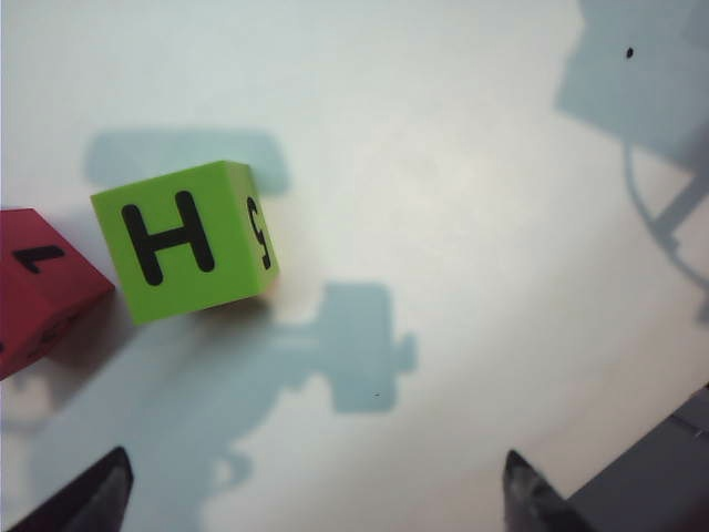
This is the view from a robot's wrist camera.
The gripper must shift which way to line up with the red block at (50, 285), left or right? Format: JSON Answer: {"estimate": "left"}
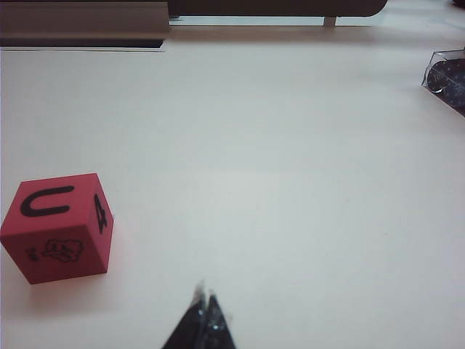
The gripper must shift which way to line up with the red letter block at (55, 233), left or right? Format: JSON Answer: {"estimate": "left"}
